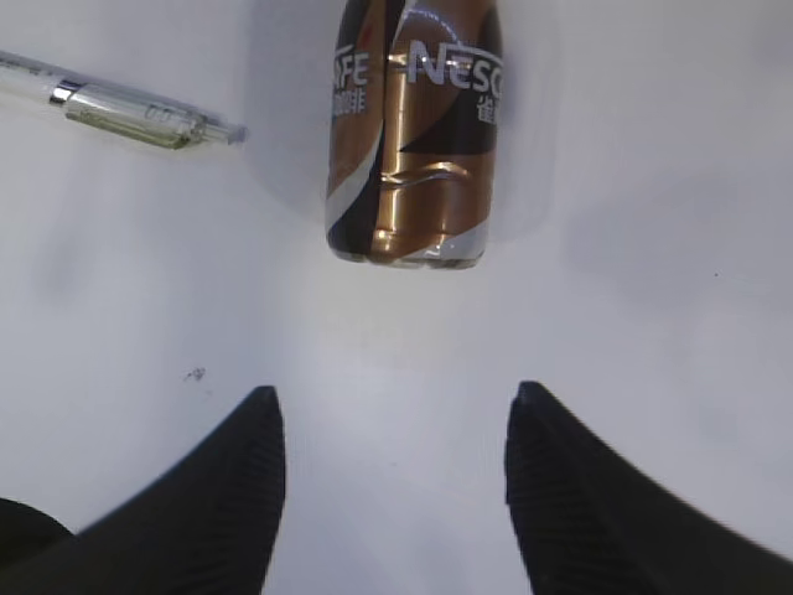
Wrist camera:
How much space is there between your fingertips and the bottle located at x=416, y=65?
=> 11.1 cm
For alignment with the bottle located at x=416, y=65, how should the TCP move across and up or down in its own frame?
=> right 0.9 cm; up 5.4 cm
